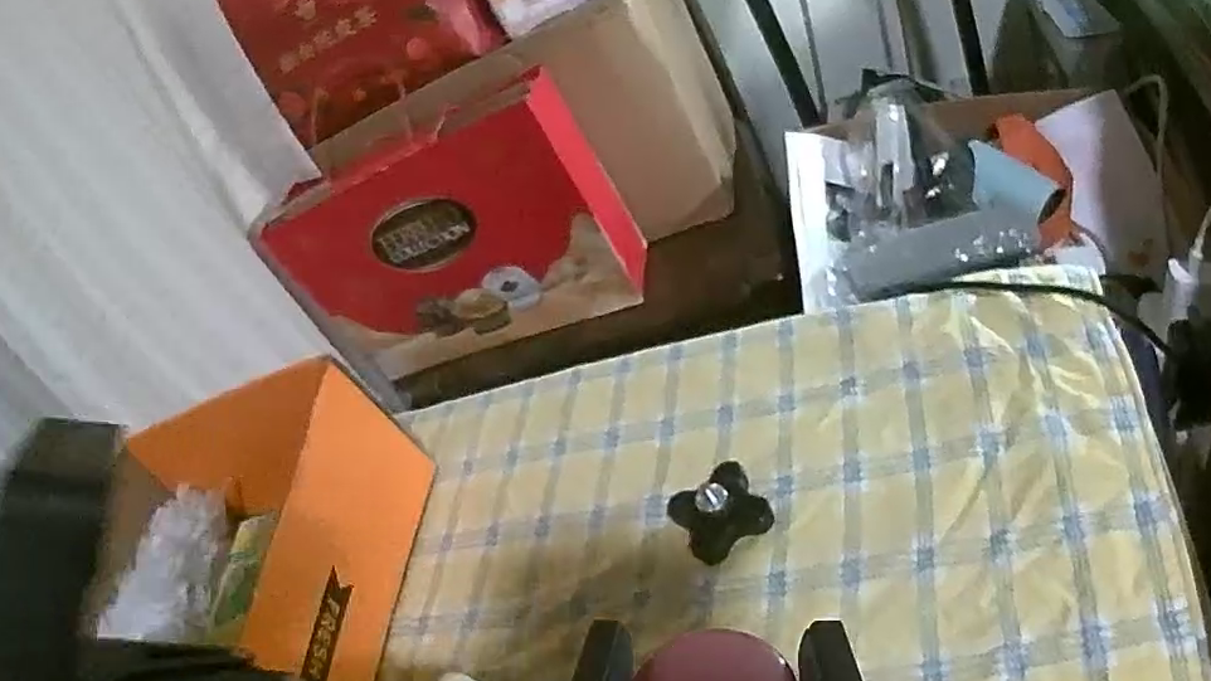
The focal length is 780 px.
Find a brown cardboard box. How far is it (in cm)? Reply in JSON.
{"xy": [631, 66], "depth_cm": 65.3}
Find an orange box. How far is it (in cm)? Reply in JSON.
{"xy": [302, 447], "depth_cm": 30.8}
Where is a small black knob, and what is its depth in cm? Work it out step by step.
Location: (721, 509)
Edges: (687, 536), (752, 492)
Apparent size = √((752 − 687)² + (536 − 492)²) = 78 px
Physical size ≈ 3.3 cm
Distance = focal length × physical size / apparent size = 780 × 3.3 / 78 = 33.0 cm
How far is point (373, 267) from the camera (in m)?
0.703
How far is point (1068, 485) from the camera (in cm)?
27.6
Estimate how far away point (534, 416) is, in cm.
41.4
